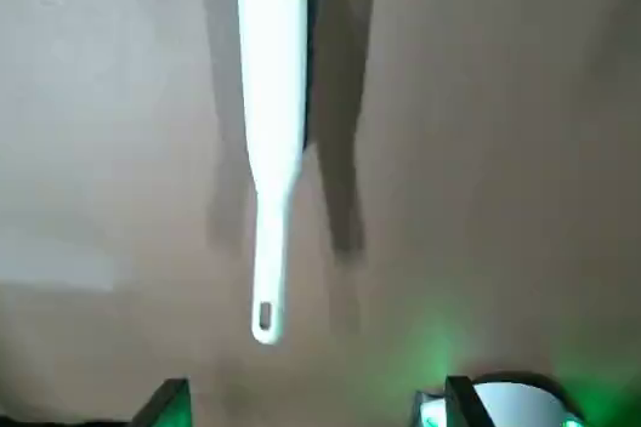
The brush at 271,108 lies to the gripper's left.
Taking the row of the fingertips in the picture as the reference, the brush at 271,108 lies above it.
